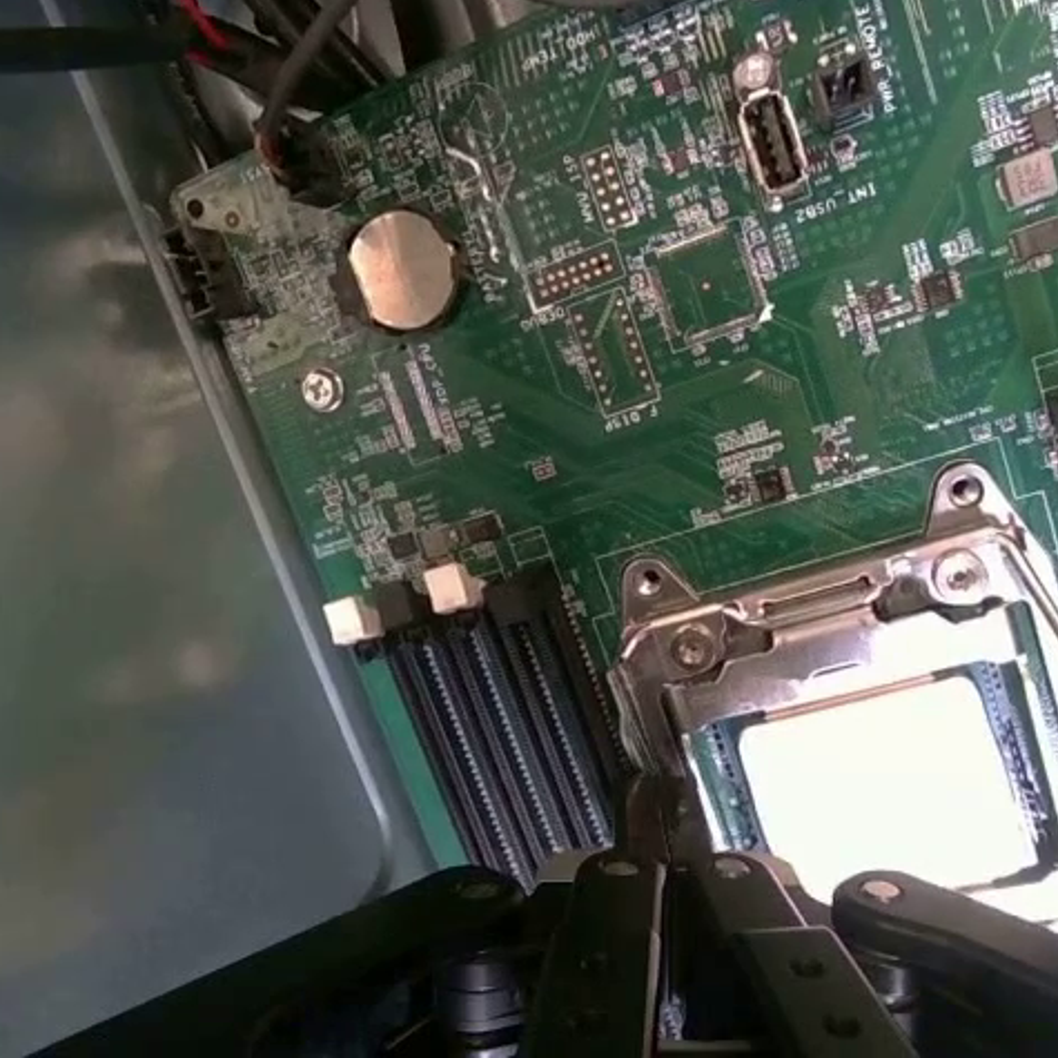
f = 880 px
will need to grip the coin battery, how wide is it
Tell me briefly.

Maybe 20 millimeters.

i need the depth for the cpu
Answer in a sentence.

It's roughly 153 millimeters from the lens.

So how far is the coin battery @ (x=402, y=270) from the cpu @ (x=892, y=776)? Tell me briefly.

Straight line: 123 millimeters.

Please give distance of the metal-framed socket @ (x=814, y=624) from the green motherboard @ (x=613, y=366). Tell me briefly.

57 millimeters or so.

